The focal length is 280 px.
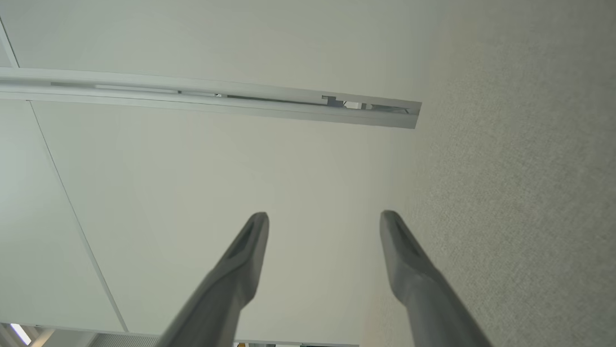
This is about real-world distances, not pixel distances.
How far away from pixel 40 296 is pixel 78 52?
3.017ft

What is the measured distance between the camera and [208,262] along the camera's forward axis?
35.98 inches

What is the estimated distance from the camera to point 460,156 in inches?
10.04

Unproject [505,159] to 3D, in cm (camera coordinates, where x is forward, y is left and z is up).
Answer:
(19.1, -14.0, 1.0)

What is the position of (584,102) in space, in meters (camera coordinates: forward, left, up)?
(0.137, -0.144, 0.037)

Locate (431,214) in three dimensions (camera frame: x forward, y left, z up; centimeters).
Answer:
(29.7, -13.5, -4.4)

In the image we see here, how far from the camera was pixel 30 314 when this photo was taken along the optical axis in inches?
41.09

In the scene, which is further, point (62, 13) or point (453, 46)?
point (62, 13)

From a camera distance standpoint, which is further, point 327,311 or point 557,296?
point 327,311

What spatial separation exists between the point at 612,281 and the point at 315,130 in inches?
25.60

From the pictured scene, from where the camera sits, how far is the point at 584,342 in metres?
0.12

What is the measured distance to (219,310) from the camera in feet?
0.22

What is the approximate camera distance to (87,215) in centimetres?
86.2

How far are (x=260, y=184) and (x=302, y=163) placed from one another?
13.6 cm

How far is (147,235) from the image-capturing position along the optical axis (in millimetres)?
881

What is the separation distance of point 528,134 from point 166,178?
0.83 meters

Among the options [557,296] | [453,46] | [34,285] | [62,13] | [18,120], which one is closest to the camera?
[557,296]

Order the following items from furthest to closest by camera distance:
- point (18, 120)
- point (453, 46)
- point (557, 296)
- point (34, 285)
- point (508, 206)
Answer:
point (34, 285) → point (18, 120) → point (453, 46) → point (508, 206) → point (557, 296)

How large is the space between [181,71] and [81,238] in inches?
25.52

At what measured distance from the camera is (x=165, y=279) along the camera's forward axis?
3.128ft

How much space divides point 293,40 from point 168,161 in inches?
17.98

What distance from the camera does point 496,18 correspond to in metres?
0.23
